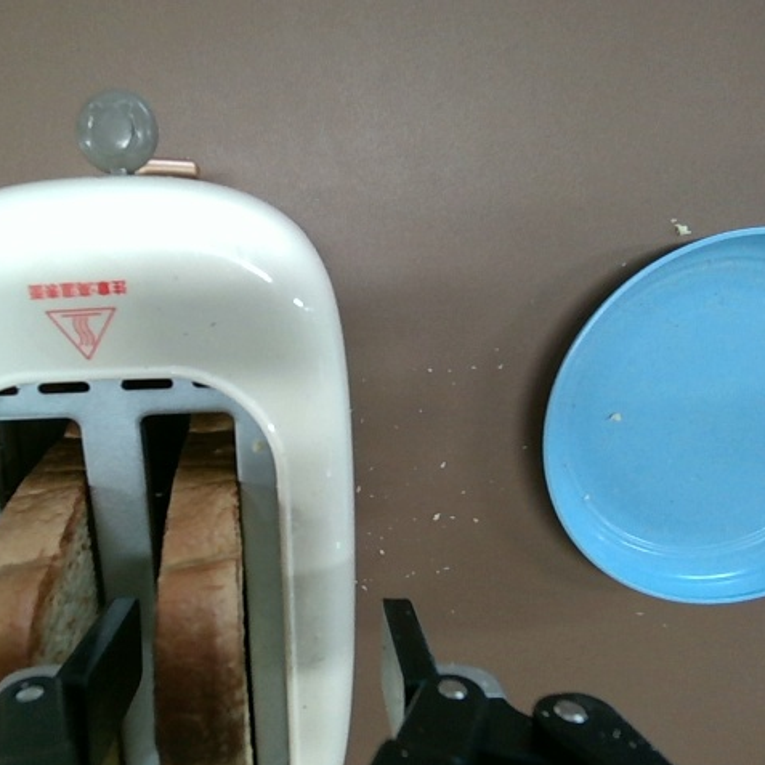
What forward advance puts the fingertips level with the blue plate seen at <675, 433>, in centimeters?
Something like 17.0 centimeters.
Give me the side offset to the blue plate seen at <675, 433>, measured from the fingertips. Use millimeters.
Something like 212 millimeters to the right.
